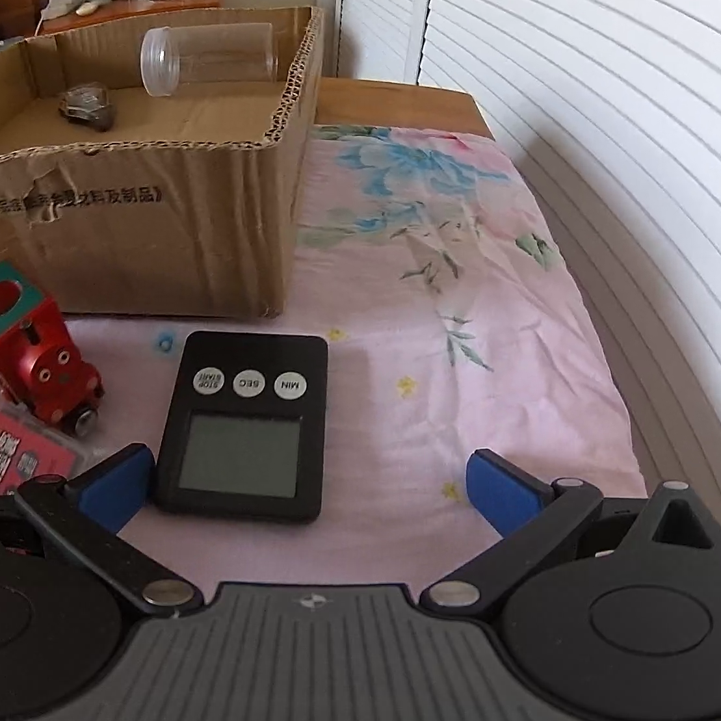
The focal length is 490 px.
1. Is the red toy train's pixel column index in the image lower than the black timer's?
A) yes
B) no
A
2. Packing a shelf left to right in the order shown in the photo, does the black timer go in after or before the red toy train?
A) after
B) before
A
